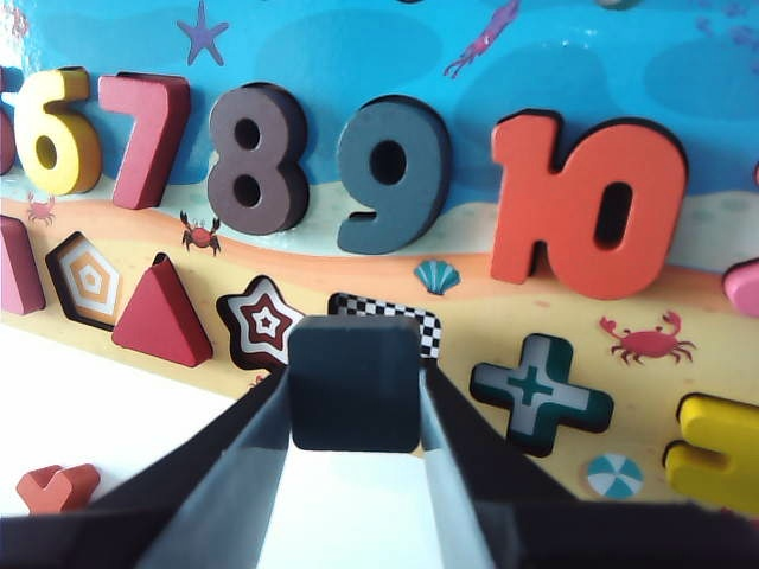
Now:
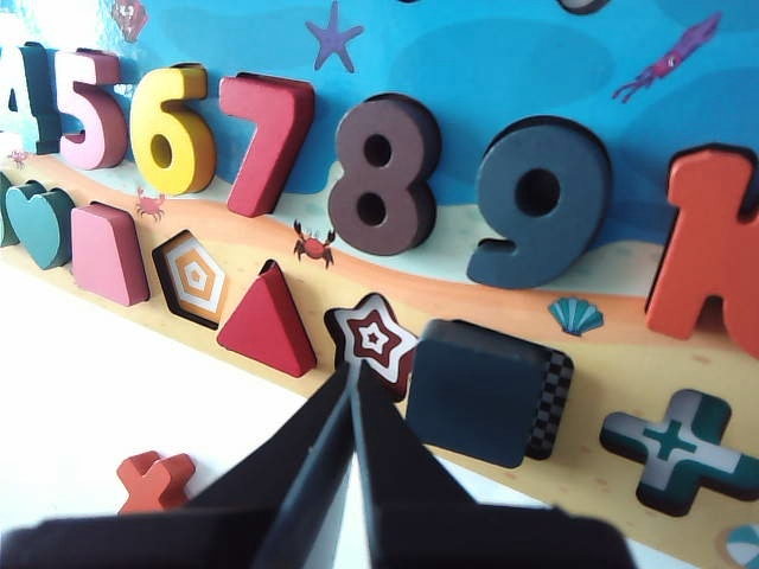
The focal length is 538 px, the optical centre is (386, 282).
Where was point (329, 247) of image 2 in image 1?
[215, 234]
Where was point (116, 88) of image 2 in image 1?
[3, 97]
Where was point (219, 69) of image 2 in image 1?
[101, 71]
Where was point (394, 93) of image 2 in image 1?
[260, 82]
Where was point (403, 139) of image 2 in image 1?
[269, 121]
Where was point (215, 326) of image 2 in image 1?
[112, 328]
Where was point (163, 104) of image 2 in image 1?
[45, 106]
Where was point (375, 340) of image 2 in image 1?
[268, 324]
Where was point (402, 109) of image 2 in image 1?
[266, 94]
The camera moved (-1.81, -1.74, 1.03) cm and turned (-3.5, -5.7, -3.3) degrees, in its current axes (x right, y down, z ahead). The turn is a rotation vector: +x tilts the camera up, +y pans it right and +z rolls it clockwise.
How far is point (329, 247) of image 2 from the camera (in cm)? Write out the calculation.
Match in image 1: (215, 234)
Lens distortion: small
Without the rotation = (215, 234) rotated by (3.5, 5.7, 3.3) degrees = (275, 194)
Parallax in x = 275 - 329 = -54 px
Pixels from centre = 275 - 386 = -111 px
Depth = (focal length * move right - pixels from centre * move ahead) / parallax = (538 * (-1.81) - (-111) * 1.03) / (-54) = (-973.78 - (-114.33)) / (-54) = -859.45 / (-54) = 15.9 cm
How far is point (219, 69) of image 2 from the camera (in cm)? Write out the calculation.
Match in image 1: (101, 71)
Lens distortion: small
Without the rotation = (101, 71) rotated by (3.5, 5.7, 3.3) degrees = (173, 28)
Parallax in x = 173 - 219 = -46 px
Pixels from centre = 173 - 386 = -213 px
Depth = (focal length * move right - pixels from centre * move ahead) / parallax = (538 * (-1.81) - (-213) * 1.03) / (-46) = (-973.78 - (-219.39)) / (-46) = -754.39 / (-46) = 16.4 cm
